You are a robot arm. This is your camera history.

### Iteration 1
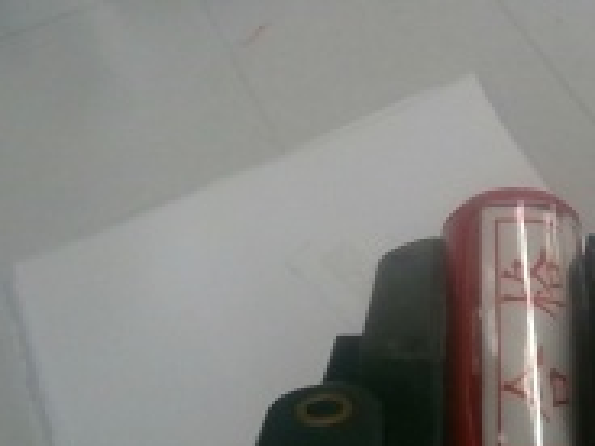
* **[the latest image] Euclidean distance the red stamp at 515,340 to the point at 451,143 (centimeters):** 13

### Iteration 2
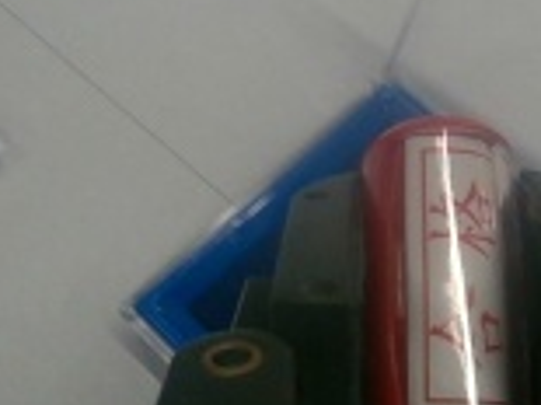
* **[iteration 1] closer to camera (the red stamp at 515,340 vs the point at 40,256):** red stamp at 515,340
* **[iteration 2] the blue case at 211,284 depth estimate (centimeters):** 17
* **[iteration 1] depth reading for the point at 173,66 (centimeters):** 25
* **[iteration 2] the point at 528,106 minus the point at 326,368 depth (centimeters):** 12
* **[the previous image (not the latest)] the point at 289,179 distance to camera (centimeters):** 22
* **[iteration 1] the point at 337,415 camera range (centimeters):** 7
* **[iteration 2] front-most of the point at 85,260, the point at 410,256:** point at 410,256
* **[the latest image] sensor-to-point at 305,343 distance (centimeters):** 8
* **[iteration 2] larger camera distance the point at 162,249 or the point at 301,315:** point at 162,249
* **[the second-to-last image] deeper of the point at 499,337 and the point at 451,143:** point at 451,143
